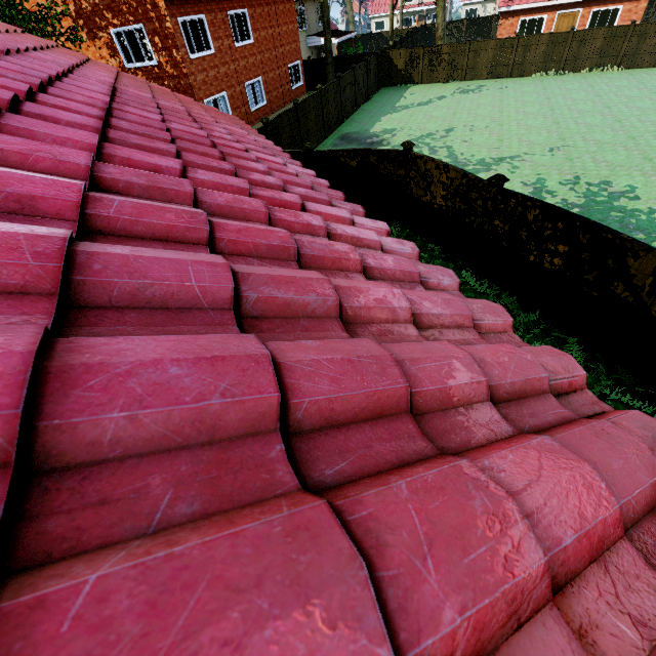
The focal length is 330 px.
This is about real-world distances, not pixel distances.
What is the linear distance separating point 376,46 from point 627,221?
45865 millimetres

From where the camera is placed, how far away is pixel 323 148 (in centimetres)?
1795

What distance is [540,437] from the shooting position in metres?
1.19

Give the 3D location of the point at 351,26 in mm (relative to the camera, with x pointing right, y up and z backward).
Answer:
(4019, 52602, -57156)

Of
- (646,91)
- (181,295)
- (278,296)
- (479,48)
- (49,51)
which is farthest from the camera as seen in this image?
(479,48)

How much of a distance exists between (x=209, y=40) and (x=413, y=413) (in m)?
21.6

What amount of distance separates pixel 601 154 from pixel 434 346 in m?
17.3

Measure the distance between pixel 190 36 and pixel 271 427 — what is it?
68.4 ft

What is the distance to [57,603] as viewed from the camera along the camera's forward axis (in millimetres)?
435

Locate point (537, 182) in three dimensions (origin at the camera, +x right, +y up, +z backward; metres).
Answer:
(7.74, 5.35, -12.11)

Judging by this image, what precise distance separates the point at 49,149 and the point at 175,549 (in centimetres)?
207

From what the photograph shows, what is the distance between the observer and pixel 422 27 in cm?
3988

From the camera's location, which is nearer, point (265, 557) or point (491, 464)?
point (265, 557)

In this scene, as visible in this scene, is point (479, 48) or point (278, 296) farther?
point (479, 48)

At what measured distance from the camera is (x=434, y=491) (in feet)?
2.61

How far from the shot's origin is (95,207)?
1402 mm

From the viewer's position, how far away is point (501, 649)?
639mm

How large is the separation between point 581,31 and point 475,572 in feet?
111

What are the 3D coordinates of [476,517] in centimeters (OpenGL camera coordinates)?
(34, -43, -75)

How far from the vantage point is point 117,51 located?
1564 cm

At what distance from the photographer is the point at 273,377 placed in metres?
0.89

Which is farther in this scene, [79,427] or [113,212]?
[113,212]

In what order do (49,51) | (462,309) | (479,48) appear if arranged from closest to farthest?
(462,309)
(49,51)
(479,48)
